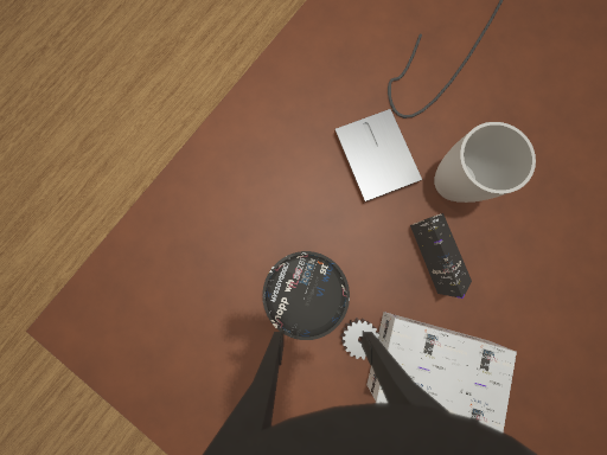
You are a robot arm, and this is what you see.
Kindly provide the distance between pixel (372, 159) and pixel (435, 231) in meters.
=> 0.145
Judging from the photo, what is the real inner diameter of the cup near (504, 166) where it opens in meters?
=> 0.084
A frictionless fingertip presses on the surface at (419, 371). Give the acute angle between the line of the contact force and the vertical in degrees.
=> 0
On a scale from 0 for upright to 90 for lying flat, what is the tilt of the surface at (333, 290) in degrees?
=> 89
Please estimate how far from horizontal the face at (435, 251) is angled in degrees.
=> 89
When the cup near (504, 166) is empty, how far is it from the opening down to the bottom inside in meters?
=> 0.099
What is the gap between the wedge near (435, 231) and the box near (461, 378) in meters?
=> 0.047
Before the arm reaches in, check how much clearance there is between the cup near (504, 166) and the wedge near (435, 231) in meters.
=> 0.022
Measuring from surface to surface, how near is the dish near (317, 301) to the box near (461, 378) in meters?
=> 0.056
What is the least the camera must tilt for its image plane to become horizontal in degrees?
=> 8
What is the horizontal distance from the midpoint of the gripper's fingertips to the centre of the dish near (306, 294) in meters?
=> 0.010
